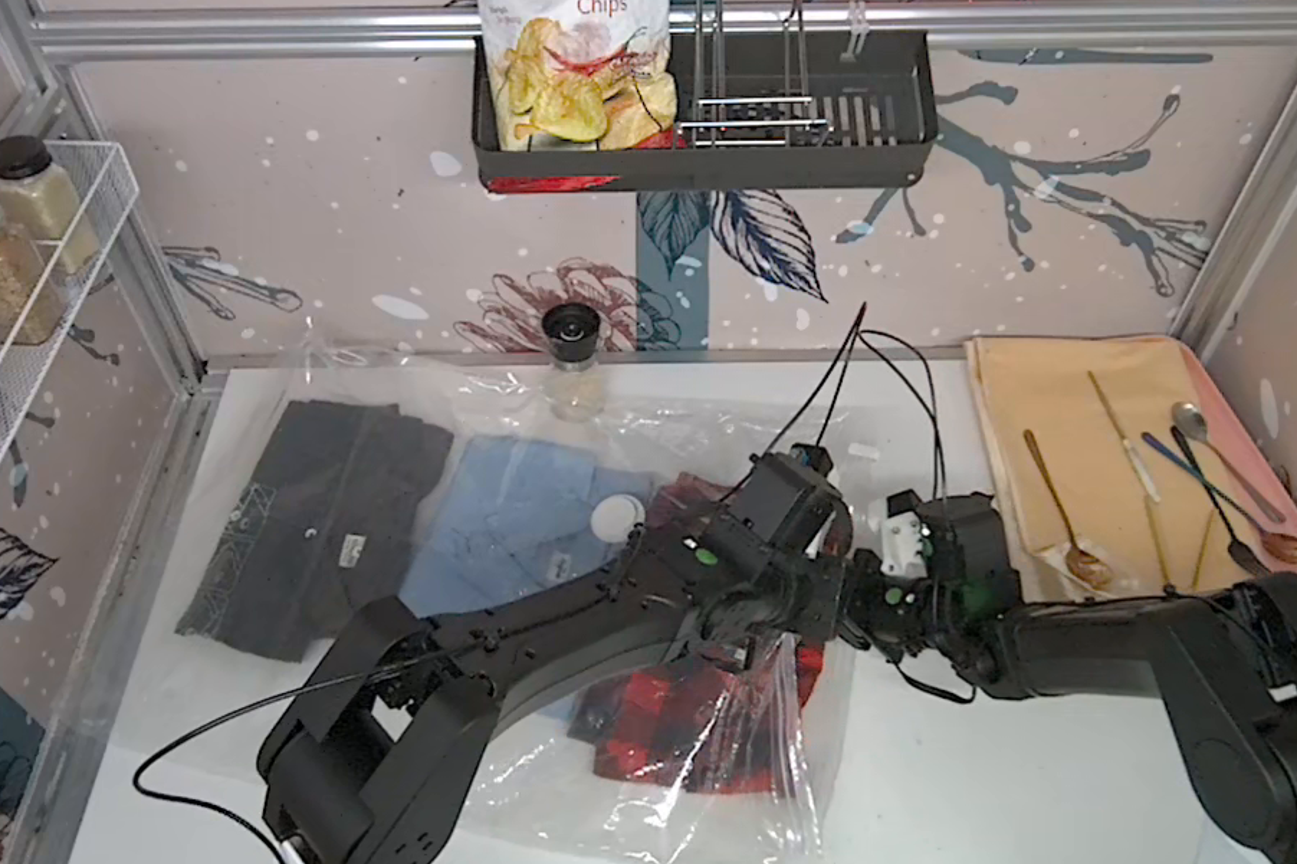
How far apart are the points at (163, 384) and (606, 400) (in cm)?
53.9
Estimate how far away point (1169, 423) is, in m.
1.156
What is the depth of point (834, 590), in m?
0.805
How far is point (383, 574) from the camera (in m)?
1.000
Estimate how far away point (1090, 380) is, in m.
1.205
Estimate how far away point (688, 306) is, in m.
1.254
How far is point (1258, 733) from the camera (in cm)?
51.8
